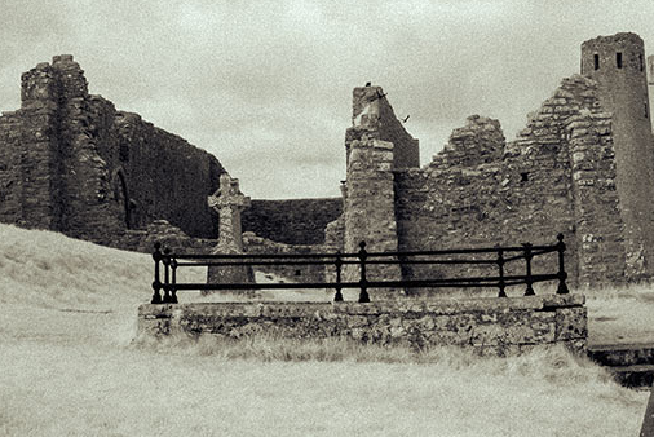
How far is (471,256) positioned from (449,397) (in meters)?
8.66

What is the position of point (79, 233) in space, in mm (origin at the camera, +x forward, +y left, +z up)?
(28466, 7588, -431)

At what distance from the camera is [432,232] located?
1822 cm

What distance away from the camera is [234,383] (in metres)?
9.53

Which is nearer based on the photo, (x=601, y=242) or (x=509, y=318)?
(x=509, y=318)

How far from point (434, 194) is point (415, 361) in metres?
7.44

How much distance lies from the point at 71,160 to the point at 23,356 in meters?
18.9

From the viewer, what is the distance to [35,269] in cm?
1875

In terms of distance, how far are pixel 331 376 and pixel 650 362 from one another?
402cm

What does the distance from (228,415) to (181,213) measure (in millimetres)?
29713

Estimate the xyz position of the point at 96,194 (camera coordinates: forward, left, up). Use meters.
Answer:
(28.48, 7.11, 0.76)

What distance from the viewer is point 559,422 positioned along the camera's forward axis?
8482mm

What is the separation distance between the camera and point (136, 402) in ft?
27.0

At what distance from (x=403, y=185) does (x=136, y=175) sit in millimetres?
17031

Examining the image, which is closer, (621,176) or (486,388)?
(486,388)

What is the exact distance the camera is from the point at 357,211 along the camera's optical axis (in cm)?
1808

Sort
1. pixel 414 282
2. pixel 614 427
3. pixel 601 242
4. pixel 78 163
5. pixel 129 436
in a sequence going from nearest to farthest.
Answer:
pixel 129 436 → pixel 614 427 → pixel 414 282 → pixel 601 242 → pixel 78 163

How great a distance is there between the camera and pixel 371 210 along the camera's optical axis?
18067mm

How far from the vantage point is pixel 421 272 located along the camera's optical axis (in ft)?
59.0

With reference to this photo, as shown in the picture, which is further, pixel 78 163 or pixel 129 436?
pixel 78 163

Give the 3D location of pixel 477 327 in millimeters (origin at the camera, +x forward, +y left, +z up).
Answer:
(11316, -1867, -1345)

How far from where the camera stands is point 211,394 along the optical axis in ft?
28.8

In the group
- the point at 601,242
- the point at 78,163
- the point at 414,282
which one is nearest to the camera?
the point at 414,282
